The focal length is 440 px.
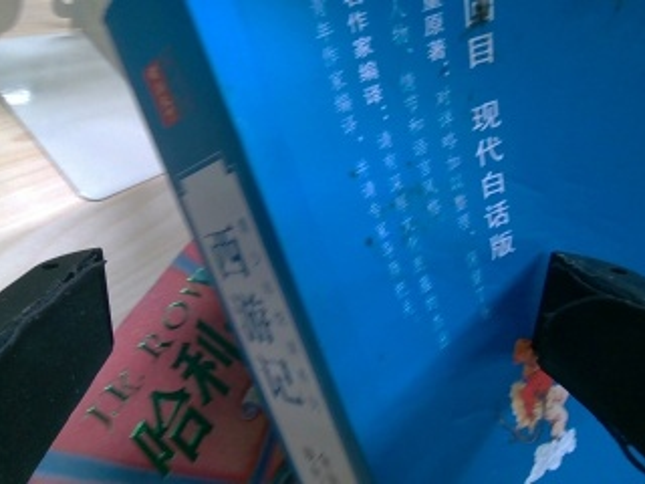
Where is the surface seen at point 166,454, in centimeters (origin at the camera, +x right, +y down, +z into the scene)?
(-5.1, 6.9, 13.7)

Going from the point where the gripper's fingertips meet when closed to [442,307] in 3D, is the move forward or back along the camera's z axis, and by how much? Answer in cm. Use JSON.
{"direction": "back", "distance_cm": 2.3}

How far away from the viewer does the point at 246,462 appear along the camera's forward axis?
0.15 metres

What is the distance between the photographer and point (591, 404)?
76mm

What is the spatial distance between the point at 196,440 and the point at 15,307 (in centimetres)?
10.3

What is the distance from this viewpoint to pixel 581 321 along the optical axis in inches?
2.96

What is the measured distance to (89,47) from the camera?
306 mm

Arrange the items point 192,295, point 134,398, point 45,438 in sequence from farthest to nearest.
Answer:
point 192,295
point 134,398
point 45,438

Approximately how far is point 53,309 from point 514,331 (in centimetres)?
9.0

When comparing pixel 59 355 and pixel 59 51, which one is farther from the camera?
pixel 59 51

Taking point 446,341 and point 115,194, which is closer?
point 446,341

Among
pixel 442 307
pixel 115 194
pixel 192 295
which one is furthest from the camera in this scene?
pixel 115 194

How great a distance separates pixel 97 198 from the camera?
24.6cm

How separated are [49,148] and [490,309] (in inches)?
10.20

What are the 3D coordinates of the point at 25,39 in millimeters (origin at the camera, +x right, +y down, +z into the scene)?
(-204, -139, 280)

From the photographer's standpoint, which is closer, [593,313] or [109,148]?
[593,313]

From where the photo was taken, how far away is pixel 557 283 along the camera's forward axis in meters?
0.08

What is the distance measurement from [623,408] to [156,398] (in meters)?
0.13

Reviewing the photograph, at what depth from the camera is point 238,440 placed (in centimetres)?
15.0

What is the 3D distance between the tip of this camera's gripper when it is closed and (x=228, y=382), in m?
0.07

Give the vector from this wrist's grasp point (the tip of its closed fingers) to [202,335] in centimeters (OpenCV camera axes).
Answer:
(-4.4, 2.8, 4.7)

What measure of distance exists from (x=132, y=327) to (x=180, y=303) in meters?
0.02

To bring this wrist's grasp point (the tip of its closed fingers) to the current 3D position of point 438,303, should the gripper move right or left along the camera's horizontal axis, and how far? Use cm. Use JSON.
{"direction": "right", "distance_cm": 2.4}

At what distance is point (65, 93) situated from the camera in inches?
10.76

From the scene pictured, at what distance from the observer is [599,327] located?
72 mm

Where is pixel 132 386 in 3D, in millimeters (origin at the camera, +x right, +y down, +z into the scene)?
(-64, 48, 141)
